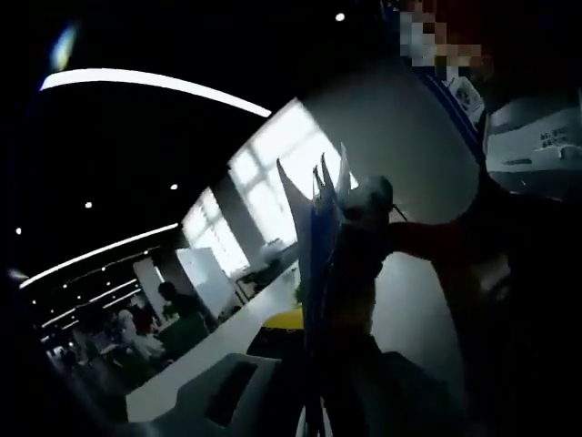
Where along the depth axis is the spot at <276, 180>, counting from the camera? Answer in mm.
2873
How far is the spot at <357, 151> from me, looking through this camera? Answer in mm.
2377
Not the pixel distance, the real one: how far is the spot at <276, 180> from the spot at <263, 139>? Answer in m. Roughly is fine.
0.73
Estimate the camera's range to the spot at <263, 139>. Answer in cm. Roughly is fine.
283
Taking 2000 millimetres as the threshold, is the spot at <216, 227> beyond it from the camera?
Yes
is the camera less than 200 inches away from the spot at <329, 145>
Yes
